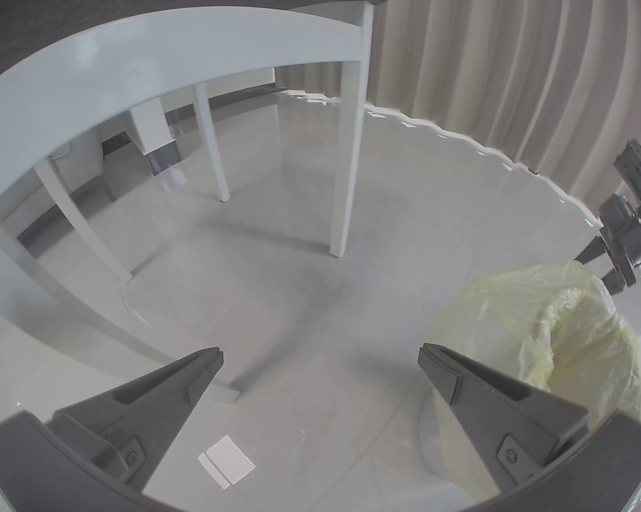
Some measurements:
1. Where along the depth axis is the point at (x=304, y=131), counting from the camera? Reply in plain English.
It's about 36.2 in away.
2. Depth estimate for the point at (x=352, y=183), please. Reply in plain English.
I'd say 13.1 in.
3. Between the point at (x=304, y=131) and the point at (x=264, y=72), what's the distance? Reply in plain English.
About 43.7 in.
